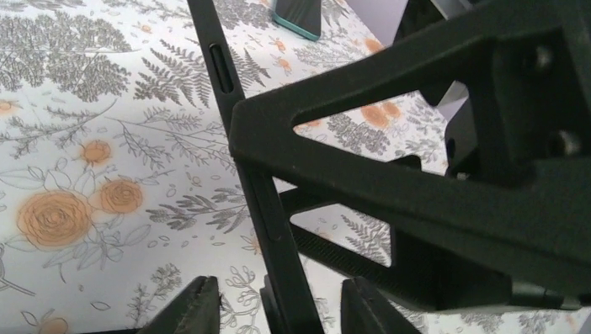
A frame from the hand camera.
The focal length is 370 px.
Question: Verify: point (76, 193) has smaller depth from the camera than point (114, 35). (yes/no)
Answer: yes

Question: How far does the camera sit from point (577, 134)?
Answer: 0.071 meters

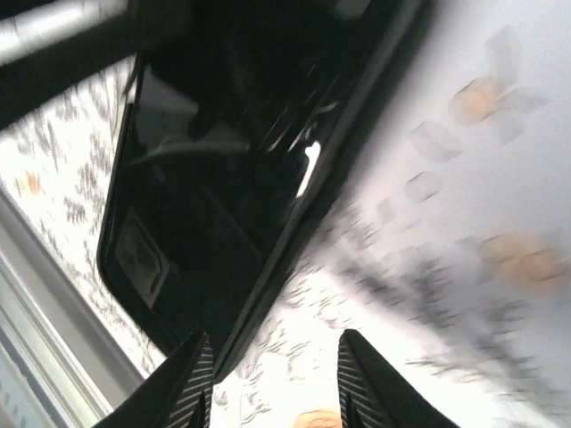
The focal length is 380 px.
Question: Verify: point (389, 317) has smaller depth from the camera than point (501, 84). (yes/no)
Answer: no

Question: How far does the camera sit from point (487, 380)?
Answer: 0.100 meters

